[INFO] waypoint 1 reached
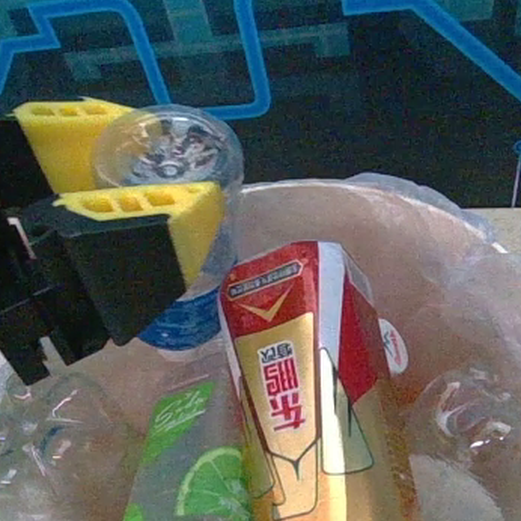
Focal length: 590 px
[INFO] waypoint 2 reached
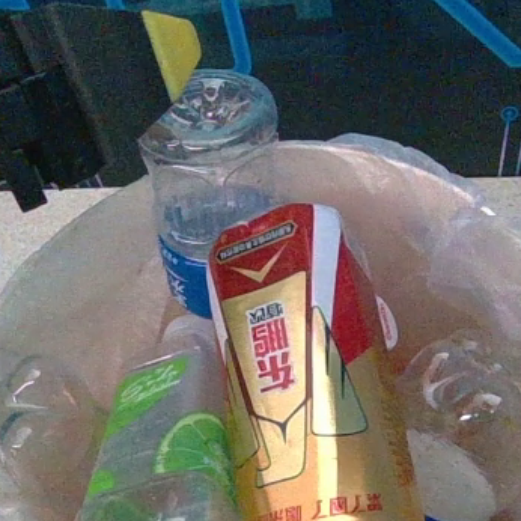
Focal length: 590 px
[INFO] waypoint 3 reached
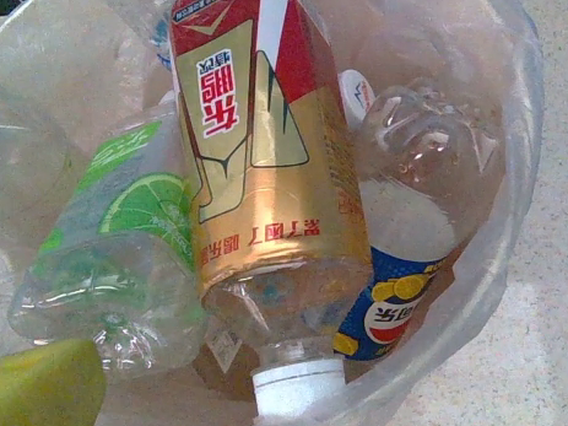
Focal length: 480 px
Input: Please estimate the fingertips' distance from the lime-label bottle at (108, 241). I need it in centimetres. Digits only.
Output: 12
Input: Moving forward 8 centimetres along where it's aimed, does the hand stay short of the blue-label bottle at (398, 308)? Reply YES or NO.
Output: YES.
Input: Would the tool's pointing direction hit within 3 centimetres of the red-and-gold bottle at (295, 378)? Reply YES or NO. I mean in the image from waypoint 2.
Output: NO.
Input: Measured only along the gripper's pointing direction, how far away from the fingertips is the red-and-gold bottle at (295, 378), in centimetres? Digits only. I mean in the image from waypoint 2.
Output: 11
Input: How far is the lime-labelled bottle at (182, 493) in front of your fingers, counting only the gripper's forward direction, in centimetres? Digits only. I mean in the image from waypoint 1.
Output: 11
